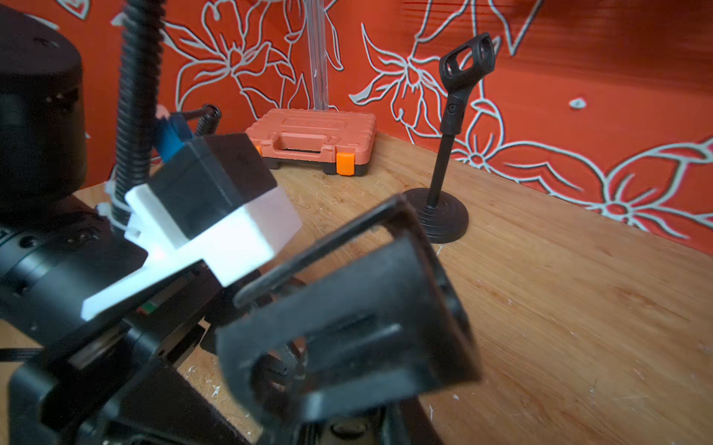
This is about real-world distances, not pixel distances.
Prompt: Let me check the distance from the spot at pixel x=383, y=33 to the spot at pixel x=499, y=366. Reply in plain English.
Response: The distance is about 63.6 centimeters.

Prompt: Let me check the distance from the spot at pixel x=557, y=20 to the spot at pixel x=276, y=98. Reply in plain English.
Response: The distance is about 62.8 centimeters.

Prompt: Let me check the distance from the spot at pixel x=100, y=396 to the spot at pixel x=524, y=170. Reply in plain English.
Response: The distance is about 60.4 centimeters.

